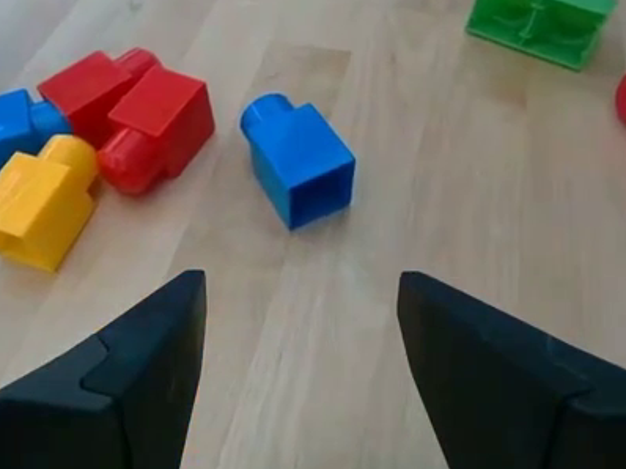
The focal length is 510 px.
The Euclidean distance from the gripper fingertips to the long green block at (538,13) is 23.4 centimetres.
